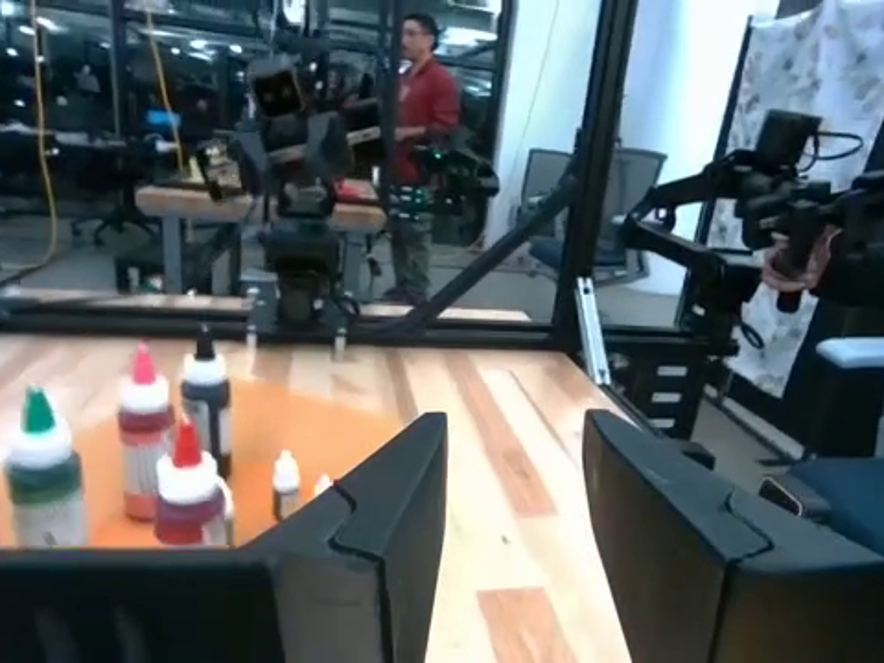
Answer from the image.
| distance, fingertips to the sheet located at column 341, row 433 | 38.2 centimeters. |
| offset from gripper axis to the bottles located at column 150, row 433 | Left: 21.8 centimeters / down: 13.6 centimeters. |
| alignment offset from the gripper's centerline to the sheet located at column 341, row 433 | Left: 11.0 centimeters / down: 17.7 centimeters. |
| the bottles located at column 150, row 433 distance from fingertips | 35.6 centimeters. |
